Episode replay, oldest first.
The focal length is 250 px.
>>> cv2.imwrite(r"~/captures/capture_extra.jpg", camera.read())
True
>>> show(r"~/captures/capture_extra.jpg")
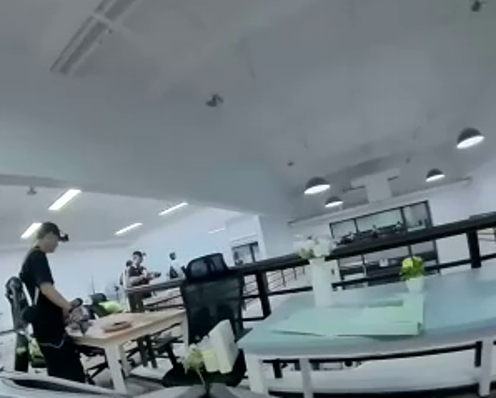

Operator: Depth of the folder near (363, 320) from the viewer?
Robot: 0.78m
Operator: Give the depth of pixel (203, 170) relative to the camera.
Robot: 4.01m
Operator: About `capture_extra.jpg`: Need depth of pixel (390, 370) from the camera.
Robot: 1.42m
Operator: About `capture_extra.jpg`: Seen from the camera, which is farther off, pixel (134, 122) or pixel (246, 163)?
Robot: Pixel (246, 163)
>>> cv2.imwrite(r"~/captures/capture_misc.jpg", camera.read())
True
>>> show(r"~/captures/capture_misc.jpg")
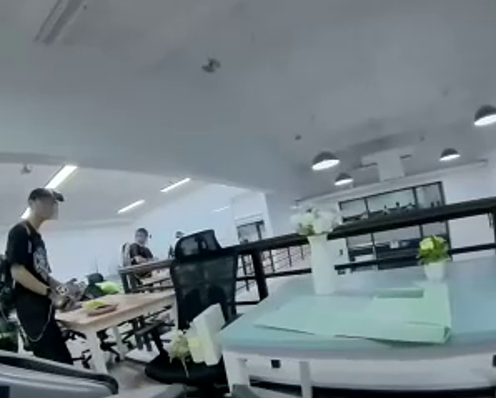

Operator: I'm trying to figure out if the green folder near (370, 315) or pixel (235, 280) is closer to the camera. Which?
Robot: The green folder near (370, 315)
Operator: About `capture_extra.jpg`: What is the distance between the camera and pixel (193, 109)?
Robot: 3.91m
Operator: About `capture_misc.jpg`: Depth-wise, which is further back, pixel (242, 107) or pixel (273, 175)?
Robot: Pixel (273, 175)
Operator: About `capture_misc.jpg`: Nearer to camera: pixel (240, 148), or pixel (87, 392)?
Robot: Pixel (87, 392)
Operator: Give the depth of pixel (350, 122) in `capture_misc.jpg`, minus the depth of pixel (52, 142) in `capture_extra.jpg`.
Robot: 3.25m
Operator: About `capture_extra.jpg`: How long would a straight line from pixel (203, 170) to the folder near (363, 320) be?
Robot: 3.52m
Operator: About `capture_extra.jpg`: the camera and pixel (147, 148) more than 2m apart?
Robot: Yes
